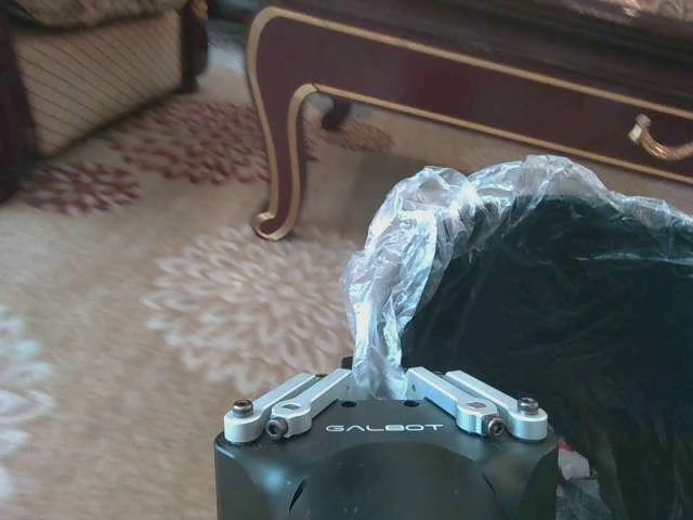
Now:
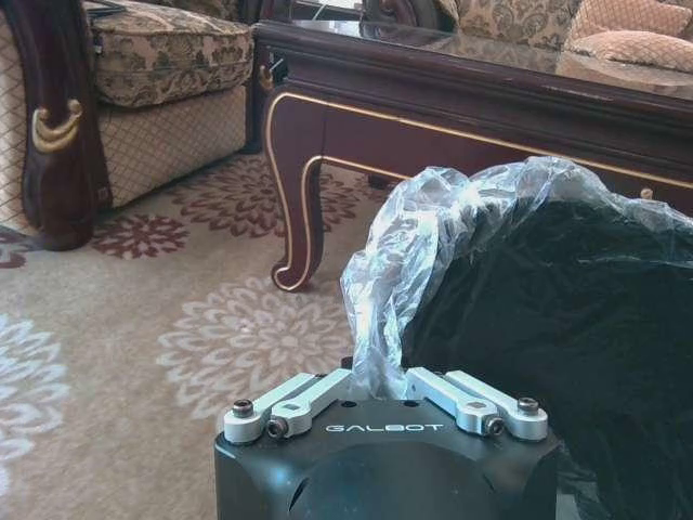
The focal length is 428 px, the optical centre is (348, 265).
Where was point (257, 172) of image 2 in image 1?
[197, 114]
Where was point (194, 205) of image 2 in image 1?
[136, 151]
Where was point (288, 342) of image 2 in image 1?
[287, 293]
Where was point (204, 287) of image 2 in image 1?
[177, 241]
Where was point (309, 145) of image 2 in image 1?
[300, 73]
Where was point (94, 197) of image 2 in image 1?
[16, 140]
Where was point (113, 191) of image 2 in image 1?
[37, 132]
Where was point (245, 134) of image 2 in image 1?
[179, 71]
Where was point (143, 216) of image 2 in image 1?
[77, 164]
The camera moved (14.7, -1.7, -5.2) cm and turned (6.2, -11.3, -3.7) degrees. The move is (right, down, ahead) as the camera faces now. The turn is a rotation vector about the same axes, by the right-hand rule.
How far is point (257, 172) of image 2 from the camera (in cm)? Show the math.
Match in image 1: (197, 114)
Lens distortion: small
With the camera's turn undone = (197, 114) rotated by (-6.2, 11.3, 3.7) degrees = (298, 164)
Shift in x = 298 − 257 = 41 px
Pixels from centre = 298 − 348 = -50 px
Depth = (focal length × move right − pixels from centre × move ahead) ÷ shift = (428 × 14.7 − (-50) × (-5.2)) ÷ 41 = (6291.6 − 260) ÷ 41 = 6031.6 ÷ 41 = 147.1 cm
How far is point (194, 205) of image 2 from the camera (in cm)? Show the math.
Match in image 1: (136, 151)
Lens distortion: small
With the camera's turn undone = (136, 151) rotated by (-6.2, 11.3, 3.7) degrees = (242, 196)
Shift in x = 242 − 194 = 48 px
Pixels from centre = 242 − 348 = -106 px
Depth = (focal length × move right − pixels from centre × move ahead) ÷ shift = (428 × 14.7 − (-106) × (-5.2)) ÷ 48 = (6291.6 − 551.2) ÷ 48 = 5740.4 ÷ 48 = 119.6 cm
